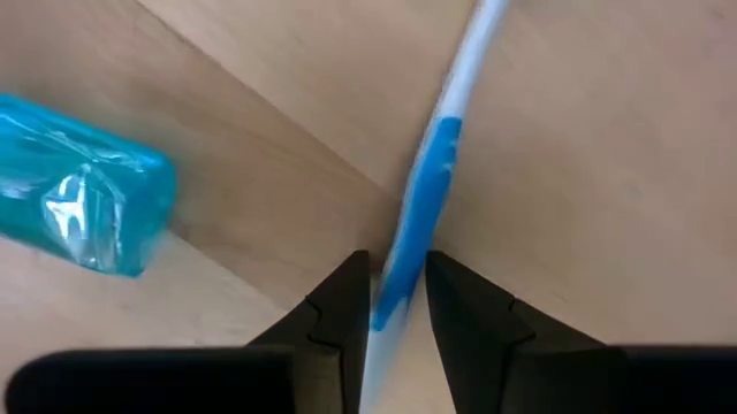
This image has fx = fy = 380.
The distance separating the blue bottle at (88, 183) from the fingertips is 8.3 centimetres.
